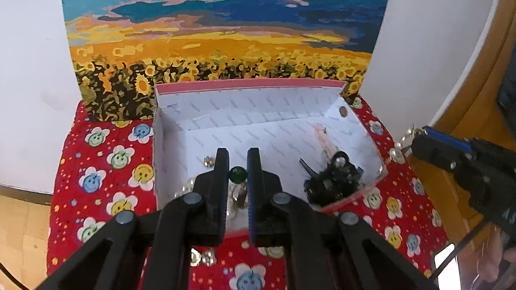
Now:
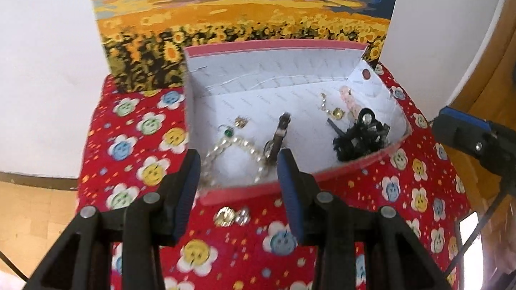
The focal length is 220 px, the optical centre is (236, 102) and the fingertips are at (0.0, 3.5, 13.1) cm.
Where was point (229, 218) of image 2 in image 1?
[196, 259]
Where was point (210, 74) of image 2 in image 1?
[181, 111]
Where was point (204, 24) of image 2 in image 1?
[177, 58]
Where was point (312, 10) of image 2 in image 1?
[290, 45]
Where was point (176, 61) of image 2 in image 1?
[147, 95]
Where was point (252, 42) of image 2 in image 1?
[225, 81]
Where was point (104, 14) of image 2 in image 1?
[77, 41]
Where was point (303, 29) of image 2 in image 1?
[279, 65]
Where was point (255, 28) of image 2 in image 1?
[229, 64]
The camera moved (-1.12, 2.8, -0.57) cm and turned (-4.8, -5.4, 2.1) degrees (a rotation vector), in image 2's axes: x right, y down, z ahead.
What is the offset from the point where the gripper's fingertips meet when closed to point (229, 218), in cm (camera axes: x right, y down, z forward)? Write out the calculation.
In image 1: (196, 259)
Lens distortion: too large to triangulate
Depth: about 20.4 cm
Right of the camera: about -0.7 cm
Down from the camera: about 12.0 cm
From the fingertips = (right, down, depth) - fingertips = (-0.7, 12.0, 20.4) - (0.0, 3.5, 13.1) = (-0.7, 8.5, 7.3) cm
Would the fingertips close on that exact spot? no
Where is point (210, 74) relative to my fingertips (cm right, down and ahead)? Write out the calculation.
In image 1: (181, 111)
Lens distortion: small
Without the rotation = (181, 111) rotated by (4.8, 5.4, -2.1) degrees = (203, 94)
Parallax in y = 94 - 74 = 20 px
Pixels from centre = 94 - 102 = -8 px
Depth = (focal length * move down - pixels from centre * move ahead) / parallax = (220 * 2.8 - (-8) * (-0.57)) / 20 = (616 - 4.56) / 20 = 611.44 / 20 = 30.6 cm
Right of the camera = (x - centre x) * depth / focal length = (210 - 236) * 30.6 / 220 = -3.6 cm
Down from the camera = (y - centre y) * depth / focal length = (74 - 102) * 30.6 / 220 = -3.9 cm
From the fingertips = (right, down, depth) - fingertips = (-3.6, -3.9, 30.6) - (0.0, 3.5, 13.1) = (-3.6, -7.4, 17.5) cm
Would the fingertips close on that exact spot? no
